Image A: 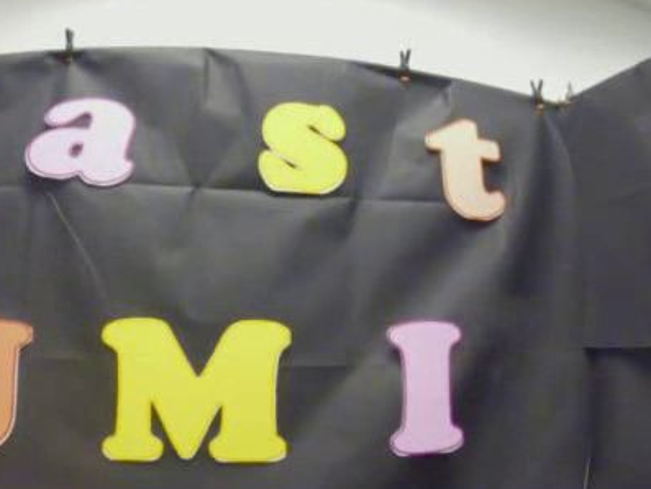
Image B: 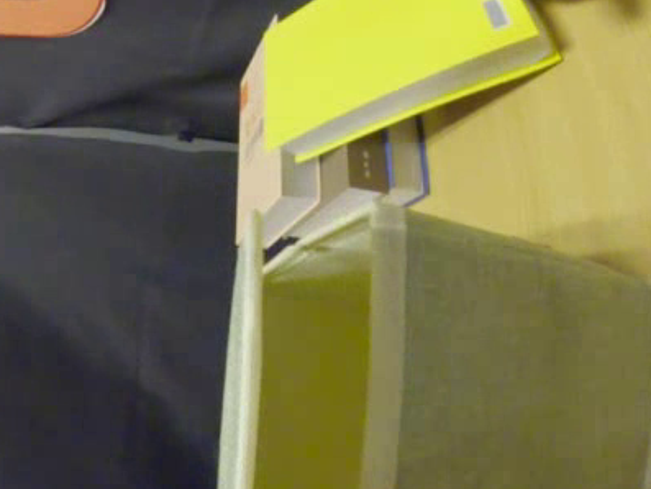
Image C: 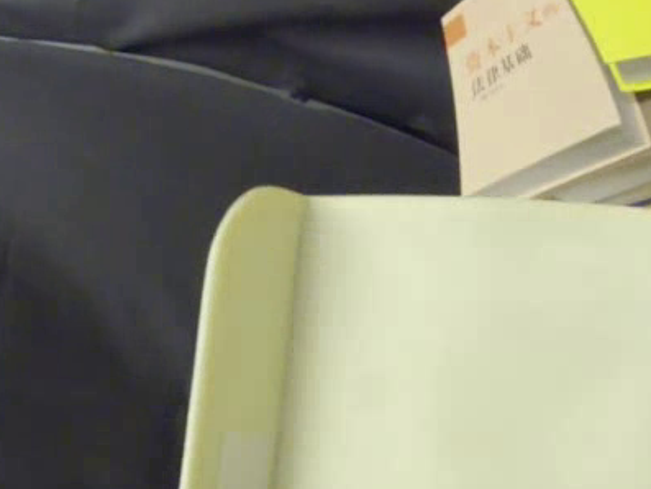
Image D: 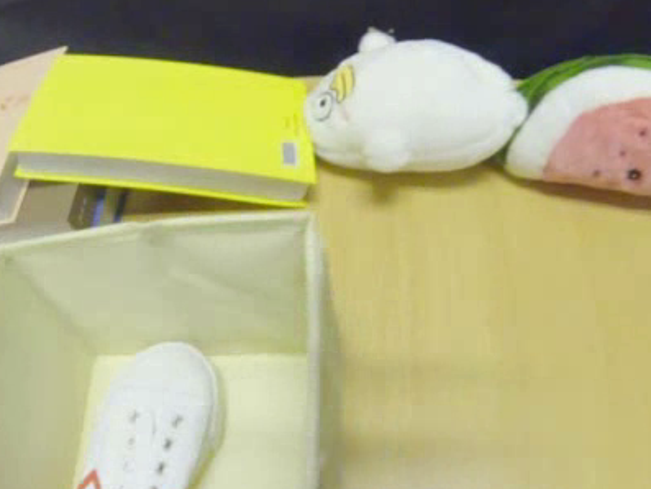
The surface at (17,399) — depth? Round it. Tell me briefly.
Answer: 27 centimeters from the camera.
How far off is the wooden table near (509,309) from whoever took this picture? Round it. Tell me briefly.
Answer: Somewhere near 40 centimeters.
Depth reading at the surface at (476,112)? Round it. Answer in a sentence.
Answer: It's 43 centimeters away.
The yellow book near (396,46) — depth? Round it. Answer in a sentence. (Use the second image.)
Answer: I'd estimate 37 centimeters.
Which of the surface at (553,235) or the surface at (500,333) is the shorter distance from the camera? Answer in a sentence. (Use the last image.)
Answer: The closer one is the surface at (500,333).
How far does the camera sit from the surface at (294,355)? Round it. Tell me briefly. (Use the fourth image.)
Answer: Looks like 37 centimeters.
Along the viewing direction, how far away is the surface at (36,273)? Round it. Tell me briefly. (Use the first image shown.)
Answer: Around 85 centimeters.
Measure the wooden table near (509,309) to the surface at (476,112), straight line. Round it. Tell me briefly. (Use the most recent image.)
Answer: Close to 19 centimeters.
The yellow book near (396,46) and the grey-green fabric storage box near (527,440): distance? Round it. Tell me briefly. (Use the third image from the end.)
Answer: Somewhere around 32 centimeters.
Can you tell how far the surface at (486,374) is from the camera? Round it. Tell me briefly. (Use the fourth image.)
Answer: About 36 centimeters.
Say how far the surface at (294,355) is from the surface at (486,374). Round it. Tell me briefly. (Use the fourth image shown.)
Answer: Best guess: 14 centimeters.
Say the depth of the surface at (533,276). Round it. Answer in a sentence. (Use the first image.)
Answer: I'd estimate 109 centimeters.
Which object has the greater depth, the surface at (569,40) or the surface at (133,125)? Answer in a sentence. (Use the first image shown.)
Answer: My answer is the surface at (569,40).
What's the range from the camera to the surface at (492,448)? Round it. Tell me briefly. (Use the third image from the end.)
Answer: About 16 centimeters from the camera.
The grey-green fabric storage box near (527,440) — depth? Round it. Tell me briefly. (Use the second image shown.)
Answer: Roughly 17 centimeters from the viewpoint.
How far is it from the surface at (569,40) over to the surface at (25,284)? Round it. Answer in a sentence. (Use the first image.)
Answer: The distance is about 164 centimeters.
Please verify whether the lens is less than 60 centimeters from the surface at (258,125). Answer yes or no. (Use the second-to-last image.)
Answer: no
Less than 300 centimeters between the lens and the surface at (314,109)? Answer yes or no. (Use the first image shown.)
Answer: yes
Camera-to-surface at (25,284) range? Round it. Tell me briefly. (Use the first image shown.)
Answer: Looks like 84 centimeters.
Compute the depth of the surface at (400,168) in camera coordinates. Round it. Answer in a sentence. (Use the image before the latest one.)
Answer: I'd estimate 86 centimeters.
